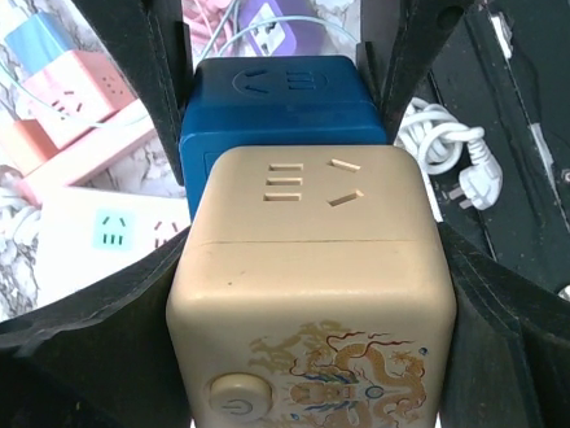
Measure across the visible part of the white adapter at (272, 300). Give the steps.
Actual span ≈ 5.3 cm
Opposite edges: (168, 302), (453, 299)
Span in pixels = sqrt((453 - 168)^2 + (302 - 299)^2) = 285 px
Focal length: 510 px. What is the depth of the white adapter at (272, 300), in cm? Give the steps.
Depth = focal length * actual span / span in pixels = 510 * 5.3 / 285 = 9.5 cm
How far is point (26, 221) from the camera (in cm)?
40.7
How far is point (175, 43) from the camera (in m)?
0.15
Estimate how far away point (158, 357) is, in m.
0.10
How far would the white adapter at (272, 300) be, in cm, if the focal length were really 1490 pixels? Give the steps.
Depth = focal length * actual span / span in pixels = 1490 * 5.3 / 285 = 27.7 cm
